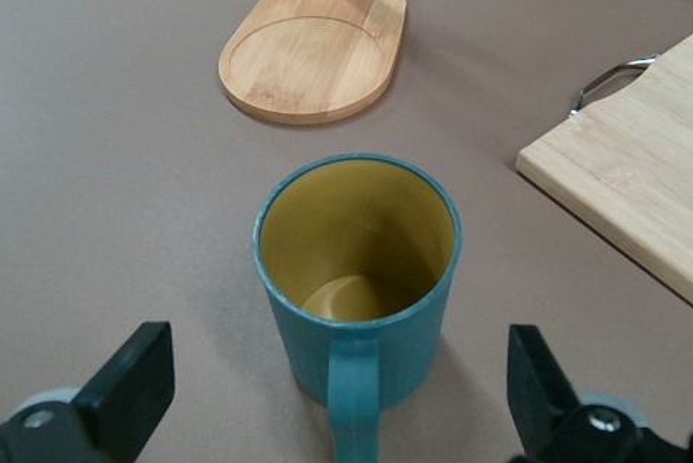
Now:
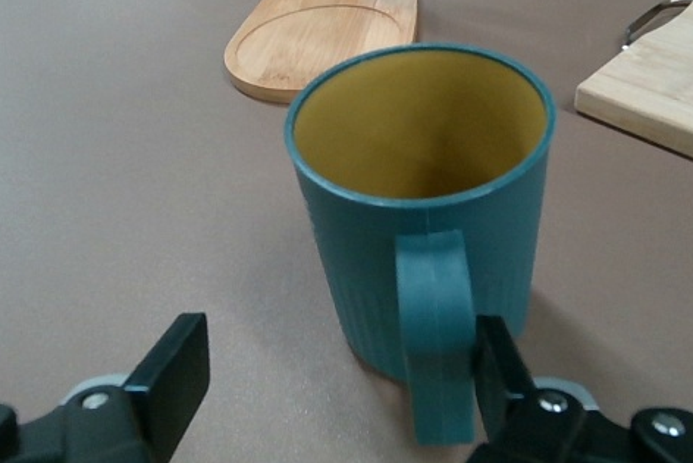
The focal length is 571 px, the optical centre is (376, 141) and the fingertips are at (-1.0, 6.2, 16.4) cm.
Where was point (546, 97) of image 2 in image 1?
[457, 225]
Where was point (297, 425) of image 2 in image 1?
[242, 427]
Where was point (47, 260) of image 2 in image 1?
[43, 250]
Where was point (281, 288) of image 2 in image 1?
[242, 307]
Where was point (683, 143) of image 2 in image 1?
[594, 221]
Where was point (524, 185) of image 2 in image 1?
[429, 309]
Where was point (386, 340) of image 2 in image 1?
[320, 383]
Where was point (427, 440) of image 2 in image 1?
out of view
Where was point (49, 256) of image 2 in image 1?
[44, 246]
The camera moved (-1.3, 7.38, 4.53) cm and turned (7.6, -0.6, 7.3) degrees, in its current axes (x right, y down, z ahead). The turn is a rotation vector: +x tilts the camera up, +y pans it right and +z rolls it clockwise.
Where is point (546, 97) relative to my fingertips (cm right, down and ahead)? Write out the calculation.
Match in image 1: (457, 225)
Lens distortion: small
Without the rotation = (457, 225) rotated by (-7.6, 0.6, -7.3) degrees = (481, 293)
Disparity in y = 293 - 97 = 196 px
Pixels from centre = 293 - 141 = 152 px
Depth = (focal length · move down - pixels from centre · move ahead) / disparity = (571 · 7.38 - 152 · 4.53) / 196 = (4213.98 - 688.56) / 196 = 3525.42 / 196 = 18.0 cm
Right of the camera = (x - centre x) · depth / focal length = (546 - 376) · 18.0 / 571 = 5.4 cm
Down from the camera = (y - centre y) · depth / focal length = (97 - 141) · 18.0 / 571 = -1.4 cm
Offset = (right, down, depth) - fingertips = (5.4, -1.4, 18.0) - (-1.0, 6.2, 16.4) = (6.4, -7.6, 1.6) cm
Between the fingers? no
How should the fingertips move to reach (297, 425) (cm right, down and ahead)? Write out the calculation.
Match in image 1: (242, 427)
Lens distortion: small
Without the rotation = (242, 427) rotated by (-7.6, 0.6, -7.3) degrees = (283, 544)
Disparity in y = 544 - 425 = 119 px
Pixels from centre = 544 - 141 = 403 px
Depth = (focal length · move down - pixels from centre · move ahead) / disparity = (571 · 7.38 - 403 · 4.53) / 119 = (4213.98 - 1825.59) / 119 = 2388.39 / 119 = 20.1 cm
Right of the camera = (x - centre x) · depth / focal length = (297 - 376) · 20.1 / 571 = -2.8 cm
Down from the camera = (y - centre y) · depth / focal length = (425 - 141) · 20.1 / 571 = 10.0 cm
Offset = (right, down, depth) - fingertips = (-2.8, 10.0, 20.1) - (-1.0, 6.2, 16.4) = (-1.8, 3.8, 3.7) cm
Between the fingers? no
